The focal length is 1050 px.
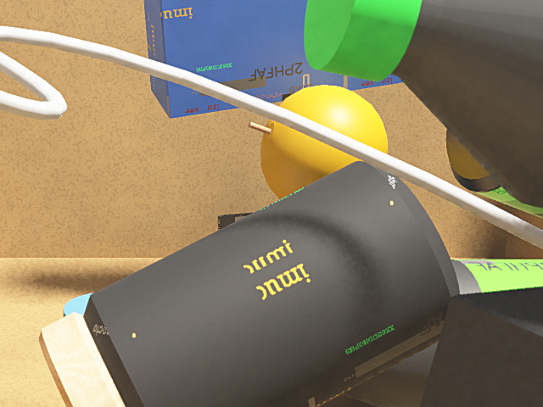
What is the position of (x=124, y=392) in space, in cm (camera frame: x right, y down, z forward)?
(-4.2, 5.4, 30.1)

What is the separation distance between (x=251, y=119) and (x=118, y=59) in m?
0.266

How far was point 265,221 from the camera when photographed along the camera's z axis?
1.066ft

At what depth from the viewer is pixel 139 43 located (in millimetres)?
560

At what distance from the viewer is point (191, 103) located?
0.472 m

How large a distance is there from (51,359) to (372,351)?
9.6 cm

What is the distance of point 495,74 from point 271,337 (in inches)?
5.05

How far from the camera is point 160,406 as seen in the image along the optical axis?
0.300m

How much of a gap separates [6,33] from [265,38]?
179 millimetres

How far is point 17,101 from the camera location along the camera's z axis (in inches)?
9.94

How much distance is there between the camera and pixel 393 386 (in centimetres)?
38.7

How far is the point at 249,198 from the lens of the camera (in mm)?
599

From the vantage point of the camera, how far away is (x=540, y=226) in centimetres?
61.8

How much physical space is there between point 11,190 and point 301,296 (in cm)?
29.4

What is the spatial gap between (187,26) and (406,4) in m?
0.267

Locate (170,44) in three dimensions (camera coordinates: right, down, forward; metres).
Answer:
(-0.044, -0.069, 0.457)

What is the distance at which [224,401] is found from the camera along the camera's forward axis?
30.5 centimetres

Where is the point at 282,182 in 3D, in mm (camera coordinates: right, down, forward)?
(5, -9, 463)
